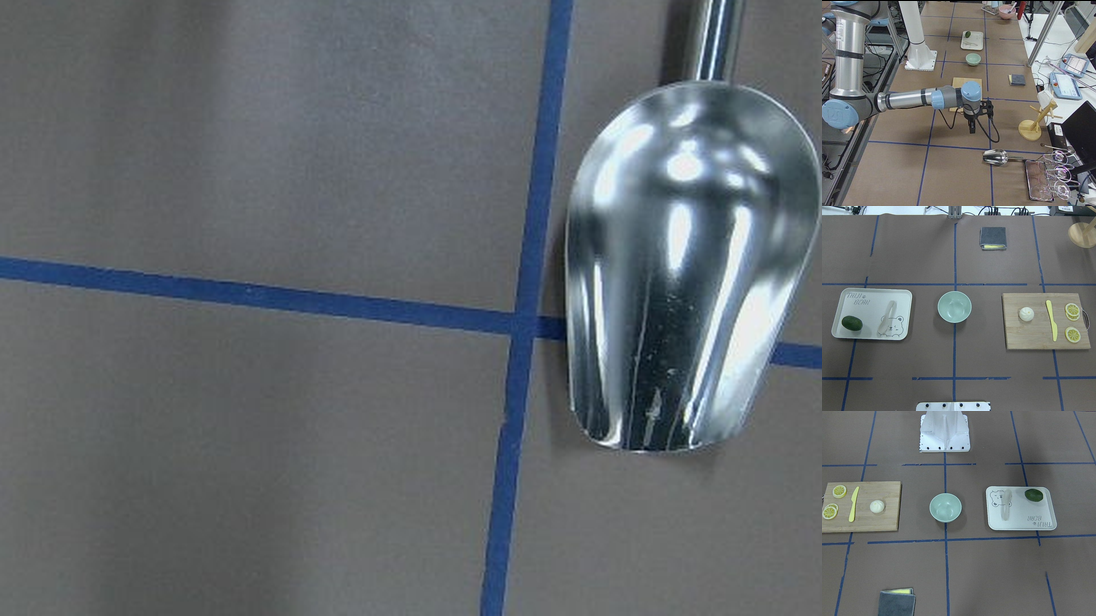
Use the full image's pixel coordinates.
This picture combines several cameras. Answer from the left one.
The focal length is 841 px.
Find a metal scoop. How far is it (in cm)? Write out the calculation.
Location: (688, 269)
Edge pixels: (576, 172), (806, 264)
Apparent span = sqrt((806 - 576)^2 + (264 - 172)^2) = 248 px
Physical span: about 9.6 cm
Distance from the camera = focal length * physical span / apparent span = 841 * 9.6 / 248 = 32.6 cm
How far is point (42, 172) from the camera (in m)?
0.388
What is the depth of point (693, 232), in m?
0.331
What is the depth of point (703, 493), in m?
0.363
